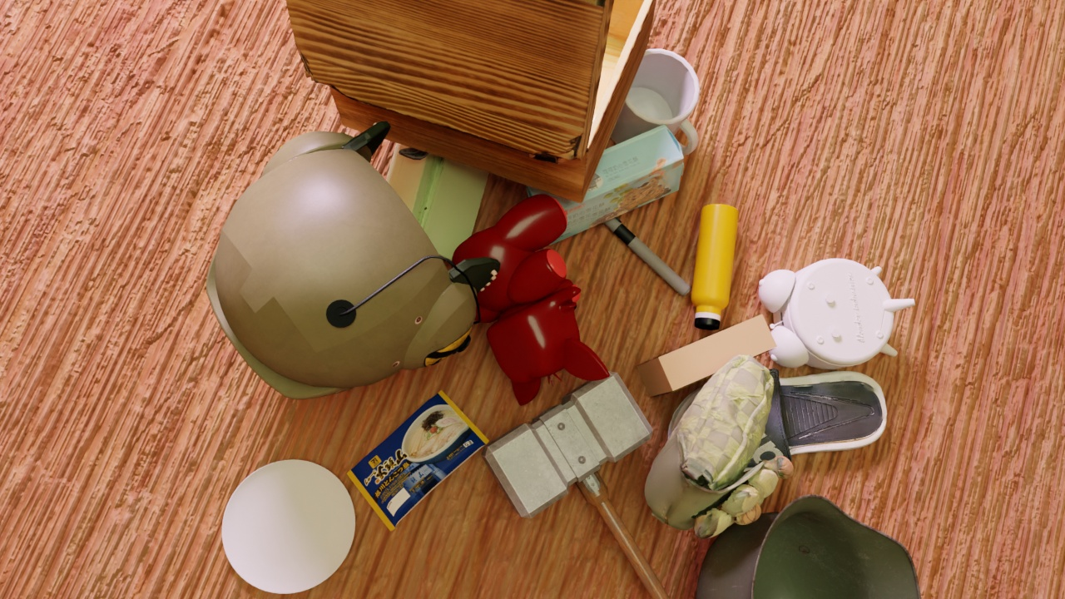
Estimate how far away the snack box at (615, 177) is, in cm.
86.2
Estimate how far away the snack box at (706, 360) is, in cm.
84.7
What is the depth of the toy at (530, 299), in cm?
80.5
